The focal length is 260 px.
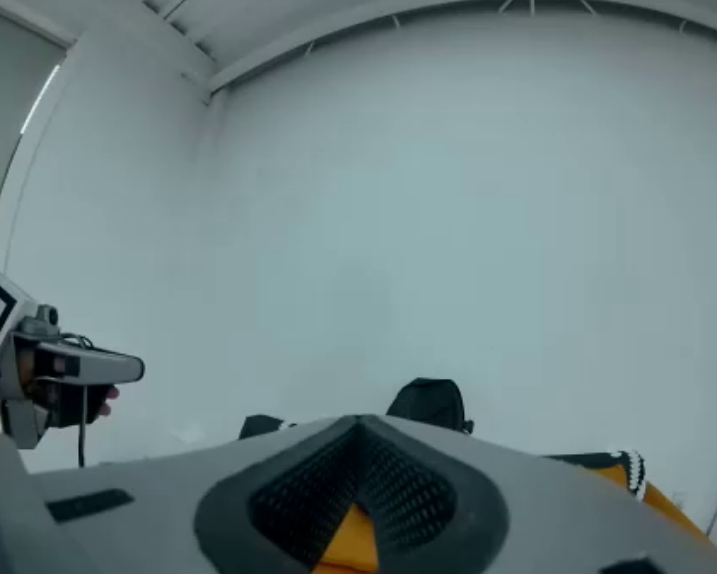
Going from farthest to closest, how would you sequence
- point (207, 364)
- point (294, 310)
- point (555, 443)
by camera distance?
point (207, 364) > point (294, 310) > point (555, 443)

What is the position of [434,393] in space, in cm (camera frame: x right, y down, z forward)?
(23.1, 32.8, 74.2)

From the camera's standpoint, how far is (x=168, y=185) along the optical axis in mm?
1241

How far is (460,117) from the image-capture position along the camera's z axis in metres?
0.90

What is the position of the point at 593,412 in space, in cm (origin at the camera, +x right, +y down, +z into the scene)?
(76.0, 41.6, 61.4)

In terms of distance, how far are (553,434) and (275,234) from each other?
1.35m

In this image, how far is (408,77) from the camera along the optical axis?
1002 mm

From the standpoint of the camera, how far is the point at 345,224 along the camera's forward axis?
102.8 centimetres

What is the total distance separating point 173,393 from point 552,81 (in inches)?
97.25

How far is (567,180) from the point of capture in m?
0.73

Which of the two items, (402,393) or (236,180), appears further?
(236,180)

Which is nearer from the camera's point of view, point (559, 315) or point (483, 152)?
point (559, 315)

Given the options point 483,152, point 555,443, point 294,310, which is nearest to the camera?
point 555,443

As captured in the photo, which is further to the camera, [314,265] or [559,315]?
[314,265]

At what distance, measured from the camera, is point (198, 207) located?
1.38m

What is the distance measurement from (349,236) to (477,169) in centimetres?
55.7

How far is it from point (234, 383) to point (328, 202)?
0.96 metres

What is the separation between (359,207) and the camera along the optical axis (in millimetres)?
1015

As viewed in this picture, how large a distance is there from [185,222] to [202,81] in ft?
3.21

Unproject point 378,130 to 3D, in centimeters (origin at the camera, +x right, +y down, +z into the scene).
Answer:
(8.3, -68.7, 102.5)

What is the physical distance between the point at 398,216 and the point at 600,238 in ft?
2.40

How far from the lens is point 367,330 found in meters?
0.94

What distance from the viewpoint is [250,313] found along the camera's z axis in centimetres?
115.6
